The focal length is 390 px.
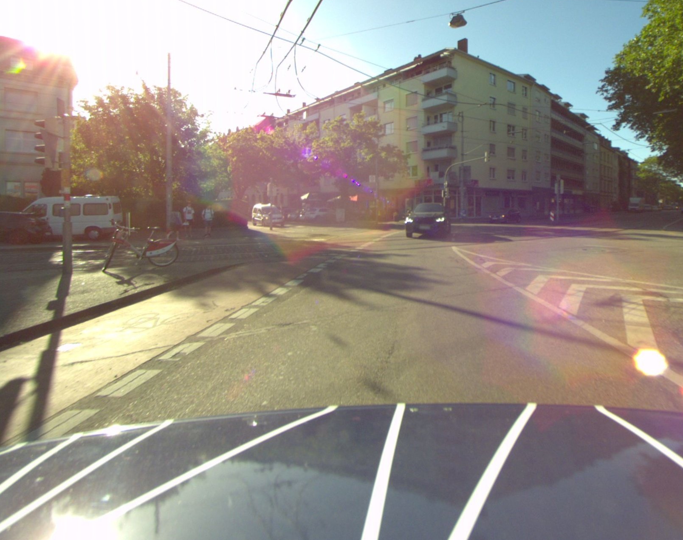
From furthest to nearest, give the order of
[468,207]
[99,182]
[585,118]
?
[585,118]
[468,207]
[99,182]

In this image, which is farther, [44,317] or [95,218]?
[95,218]

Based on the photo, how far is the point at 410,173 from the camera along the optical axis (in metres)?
41.5

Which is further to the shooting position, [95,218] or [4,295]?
[95,218]

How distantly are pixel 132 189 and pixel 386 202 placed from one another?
26.9 meters

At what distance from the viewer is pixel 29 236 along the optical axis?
1818 cm

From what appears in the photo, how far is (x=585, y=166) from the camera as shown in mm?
62432

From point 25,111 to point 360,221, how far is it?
99.0ft

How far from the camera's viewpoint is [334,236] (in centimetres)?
2074

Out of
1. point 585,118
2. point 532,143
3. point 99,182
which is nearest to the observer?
point 99,182

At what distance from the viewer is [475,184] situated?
39419mm

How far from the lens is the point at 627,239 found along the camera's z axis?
35.5 ft

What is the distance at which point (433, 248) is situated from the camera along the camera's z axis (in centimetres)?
976

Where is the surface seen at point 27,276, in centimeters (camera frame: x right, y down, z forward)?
(-698, 4, 1023)

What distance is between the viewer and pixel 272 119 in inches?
606

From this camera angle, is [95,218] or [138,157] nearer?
[95,218]

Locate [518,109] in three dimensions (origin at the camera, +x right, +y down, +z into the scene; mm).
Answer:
(21719, -19365, 42146)

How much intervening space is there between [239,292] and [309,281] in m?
1.41

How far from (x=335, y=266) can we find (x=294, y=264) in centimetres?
131

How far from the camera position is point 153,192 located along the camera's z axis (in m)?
30.2

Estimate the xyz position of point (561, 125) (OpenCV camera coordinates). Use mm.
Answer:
(33613, -21658, 51890)

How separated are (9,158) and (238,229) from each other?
78.1 feet

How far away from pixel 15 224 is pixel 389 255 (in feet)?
51.2
